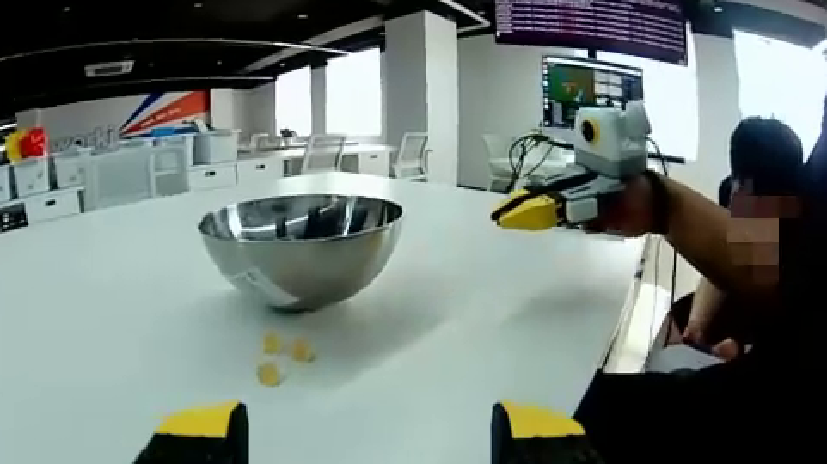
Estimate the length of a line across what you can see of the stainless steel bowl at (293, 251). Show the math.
Physical size ~ 15.8 cm
Edge pixels: (208, 252), (391, 252)
Size in pixels = 391 - 208 = 183 px
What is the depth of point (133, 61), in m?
4.85
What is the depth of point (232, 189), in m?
1.13
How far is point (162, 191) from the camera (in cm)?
132.5
